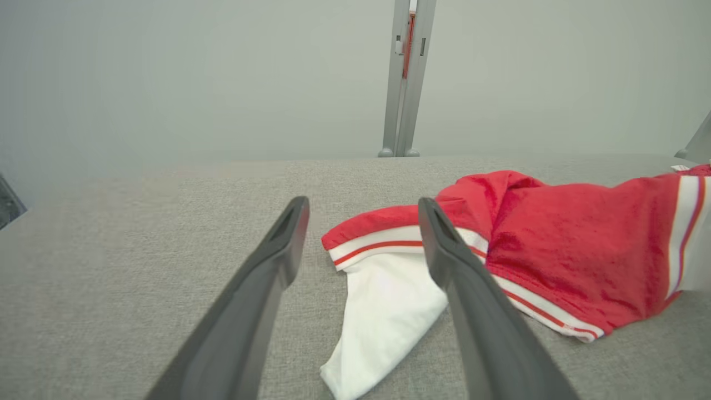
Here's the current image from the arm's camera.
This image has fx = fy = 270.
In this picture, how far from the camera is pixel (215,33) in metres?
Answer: 0.53
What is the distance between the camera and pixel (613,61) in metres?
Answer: 0.62
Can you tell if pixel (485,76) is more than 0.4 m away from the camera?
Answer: yes
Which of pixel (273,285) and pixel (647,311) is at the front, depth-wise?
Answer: pixel (273,285)
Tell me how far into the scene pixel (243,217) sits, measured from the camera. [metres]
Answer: 0.27
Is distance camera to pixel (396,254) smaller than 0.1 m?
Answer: no
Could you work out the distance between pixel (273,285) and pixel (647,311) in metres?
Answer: 0.26
